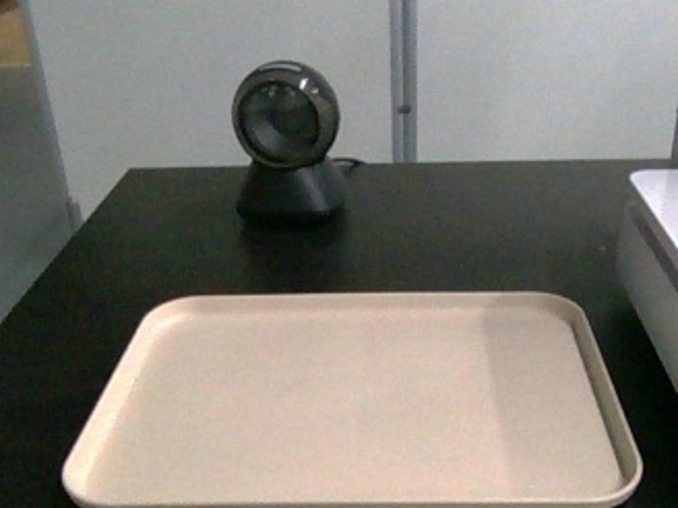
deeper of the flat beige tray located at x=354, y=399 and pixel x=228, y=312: pixel x=228, y=312
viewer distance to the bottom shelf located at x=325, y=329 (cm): not in frame
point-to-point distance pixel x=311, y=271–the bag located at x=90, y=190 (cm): bag not visible
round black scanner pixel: x=288, y=139
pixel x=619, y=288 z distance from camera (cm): 60.5
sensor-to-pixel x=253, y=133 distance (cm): 73.7
